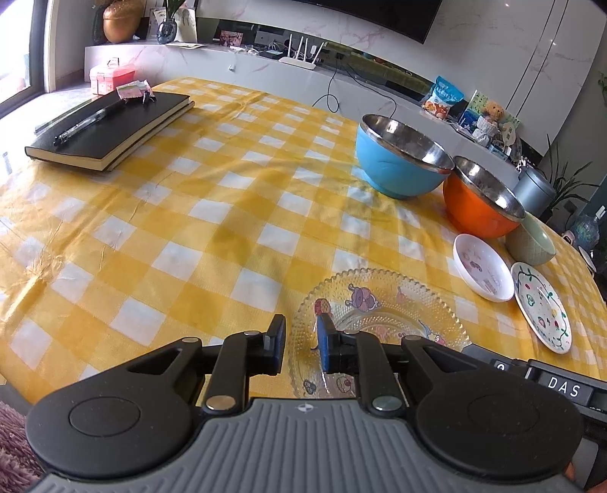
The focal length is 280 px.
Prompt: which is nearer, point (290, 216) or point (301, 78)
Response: point (290, 216)

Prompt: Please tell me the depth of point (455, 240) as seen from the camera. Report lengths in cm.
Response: approx. 27.7 centimetres

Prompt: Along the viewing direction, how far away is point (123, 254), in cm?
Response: approx. 17.1 centimetres

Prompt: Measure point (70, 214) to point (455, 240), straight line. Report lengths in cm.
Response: approx. 37.4 centimetres

